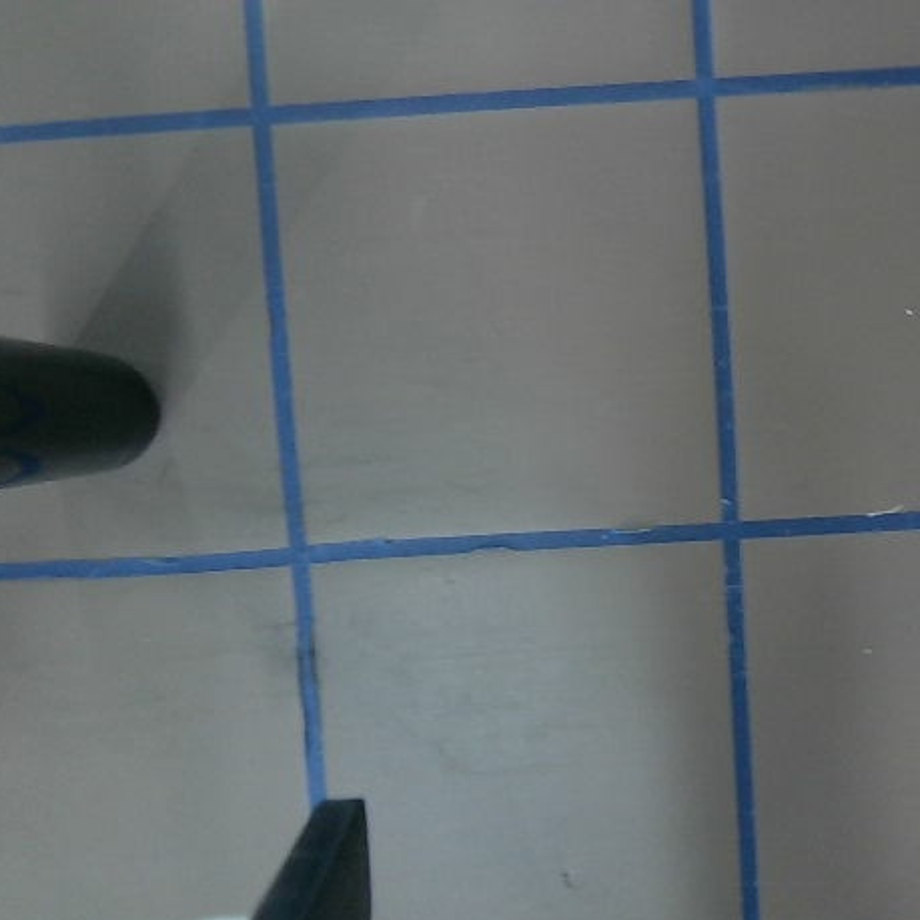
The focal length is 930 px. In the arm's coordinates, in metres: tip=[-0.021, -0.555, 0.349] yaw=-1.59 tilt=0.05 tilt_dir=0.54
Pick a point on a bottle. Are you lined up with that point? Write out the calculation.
Bottle: pixel (21, 411)
Going straight down, the gripper lands at: (611, 546)
Offset right in the image ≈ -0.245 m
Offset up in the image ≈ 0.073 m
Image right, in the arm's axes = (cos(yaw), sin(yaw)) = (cos(-1.59), sin(-1.59)) = (-0.019, -1.000)
Image up, in the arm's axes = (-sin(yaw), cos(yaw)) = (1.000, -0.019)
Move = offset right · image right + offset up · image up = -0.245 · (-0.019, -1.000) + 0.073 · (1.000, -0.019) = (0.078, 0.244) m
New position = tip + move = (-0.021, -0.555) + (0.078, 0.244) = (0.057, -0.311) m
Length of the move = √(0.078² + 0.244²) = 0.256 m
Lined up (within 0.02 m)? 0.256 ≥ 0.02, so no
